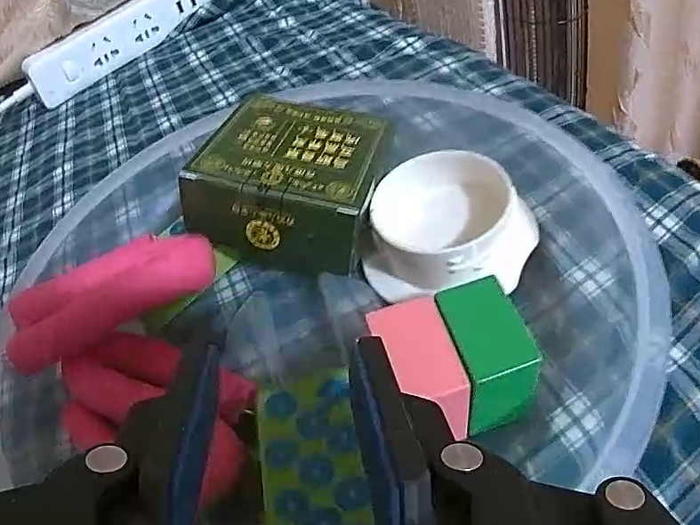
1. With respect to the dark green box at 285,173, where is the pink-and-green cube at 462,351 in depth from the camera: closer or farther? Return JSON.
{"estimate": "closer"}
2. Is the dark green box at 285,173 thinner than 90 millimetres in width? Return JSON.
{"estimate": true}
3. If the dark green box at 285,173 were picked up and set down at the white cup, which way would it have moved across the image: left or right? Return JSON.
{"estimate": "right"}
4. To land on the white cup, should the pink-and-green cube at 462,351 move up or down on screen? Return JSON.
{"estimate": "up"}
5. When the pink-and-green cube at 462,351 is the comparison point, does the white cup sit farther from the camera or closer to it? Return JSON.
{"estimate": "farther"}
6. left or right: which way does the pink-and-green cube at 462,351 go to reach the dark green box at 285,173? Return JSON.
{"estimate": "left"}
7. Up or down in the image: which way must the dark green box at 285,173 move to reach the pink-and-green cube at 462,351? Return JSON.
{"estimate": "down"}
